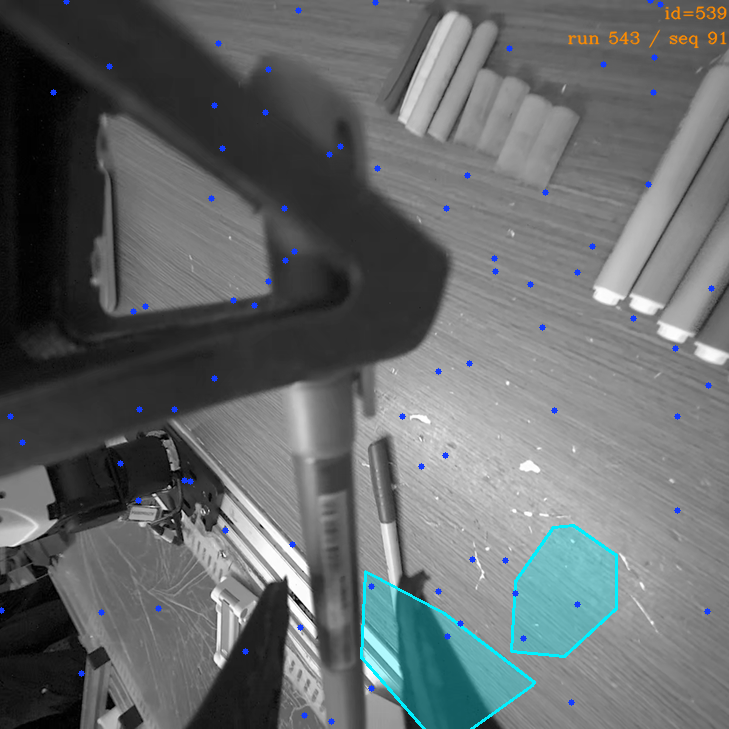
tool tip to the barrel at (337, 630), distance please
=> 1.0 centimetres
